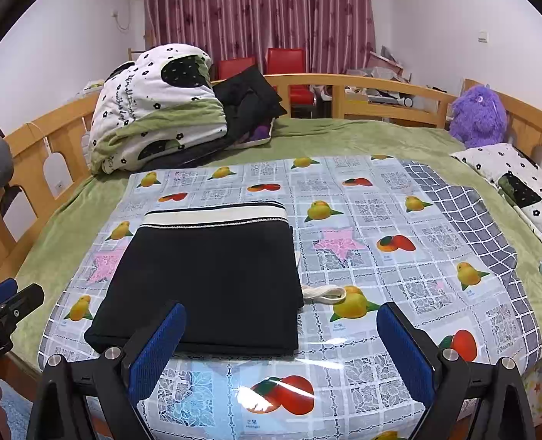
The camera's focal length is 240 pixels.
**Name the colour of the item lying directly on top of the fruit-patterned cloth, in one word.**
Black

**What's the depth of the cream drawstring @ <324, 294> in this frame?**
333 mm

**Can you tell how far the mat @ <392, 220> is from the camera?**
471 mm

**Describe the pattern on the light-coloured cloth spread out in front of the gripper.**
It has red and yellow fruits with green leaves, along with pink stars, on a pale background.

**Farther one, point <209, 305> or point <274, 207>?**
Point <274, 207>

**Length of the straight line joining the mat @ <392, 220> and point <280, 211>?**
259 mm

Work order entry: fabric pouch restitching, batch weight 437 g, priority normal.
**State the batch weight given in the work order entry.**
The batch weight is 437 g.

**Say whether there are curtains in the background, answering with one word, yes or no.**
Yes

